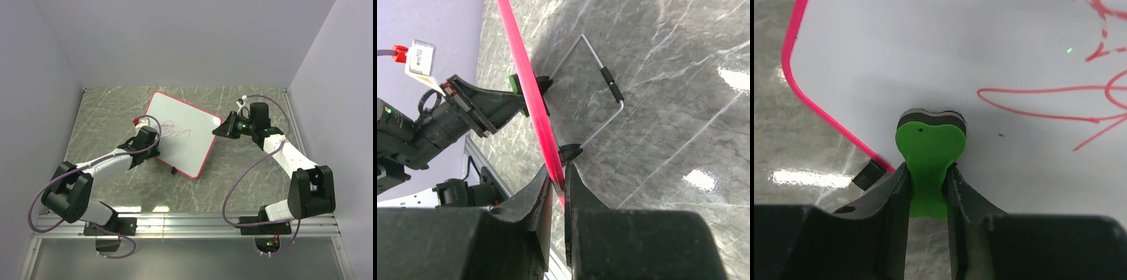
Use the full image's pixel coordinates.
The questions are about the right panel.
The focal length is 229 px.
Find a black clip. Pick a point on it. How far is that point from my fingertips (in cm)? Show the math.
Where the fingertips would meet: pixel (930, 168), depth ≈ 14.9 cm
Black clip: pixel (869, 174), depth ≈ 18.5 cm
Forward = object depth - fingertip depth = 18.5 - 14.9 = 3.6 cm
Right of the fingertips ≈ -5.1 cm
Down from the fingertips ≈ 0.9 cm
Total distance = √(forward² + right² + down²) = √(3.6² + (-5.1)² + 0.9²) = 6.3 cm
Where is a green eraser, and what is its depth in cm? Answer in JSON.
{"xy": [929, 146], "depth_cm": 12.3}
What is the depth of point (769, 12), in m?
0.16
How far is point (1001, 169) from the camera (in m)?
0.15
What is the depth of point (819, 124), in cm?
17.7
